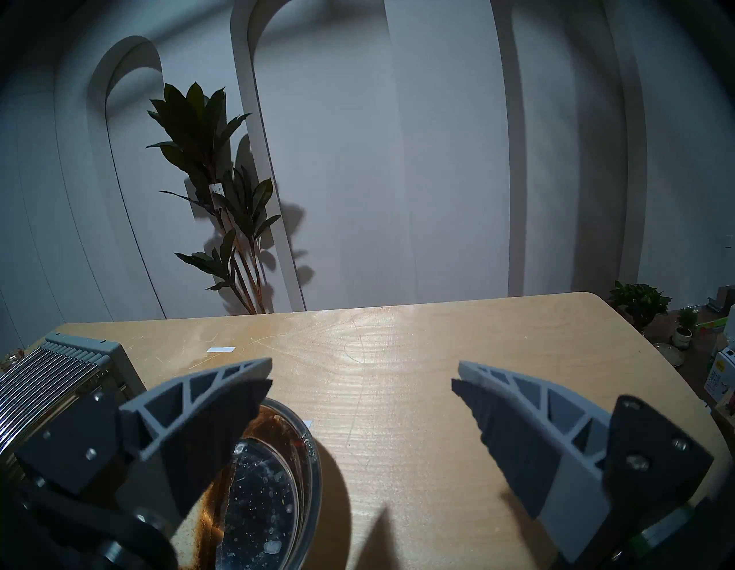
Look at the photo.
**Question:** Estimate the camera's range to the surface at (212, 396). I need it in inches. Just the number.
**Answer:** 3.1

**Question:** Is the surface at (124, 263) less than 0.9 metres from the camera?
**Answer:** no

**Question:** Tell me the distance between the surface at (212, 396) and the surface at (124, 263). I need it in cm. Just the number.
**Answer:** 252.5

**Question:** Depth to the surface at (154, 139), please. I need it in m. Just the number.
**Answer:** 1.642

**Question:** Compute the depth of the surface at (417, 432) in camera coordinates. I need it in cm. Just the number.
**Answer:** 21.5

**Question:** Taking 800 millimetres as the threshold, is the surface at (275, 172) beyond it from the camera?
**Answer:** yes

